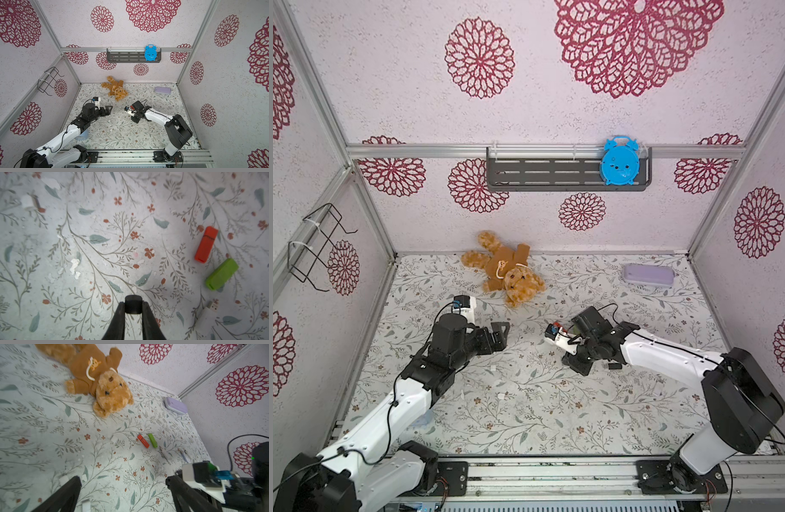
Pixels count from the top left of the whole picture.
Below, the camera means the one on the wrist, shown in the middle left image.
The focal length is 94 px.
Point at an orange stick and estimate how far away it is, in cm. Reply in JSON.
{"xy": [206, 244], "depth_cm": 14.9}
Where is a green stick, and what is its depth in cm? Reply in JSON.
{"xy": [221, 274], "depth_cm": 14.8}
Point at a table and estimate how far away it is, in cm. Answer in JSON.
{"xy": [87, 253], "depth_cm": 14.9}
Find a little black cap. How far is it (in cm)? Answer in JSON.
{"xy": [133, 309], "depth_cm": 9.0}
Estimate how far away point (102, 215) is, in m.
0.151
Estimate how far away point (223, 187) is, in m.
0.161
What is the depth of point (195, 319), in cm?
15.4
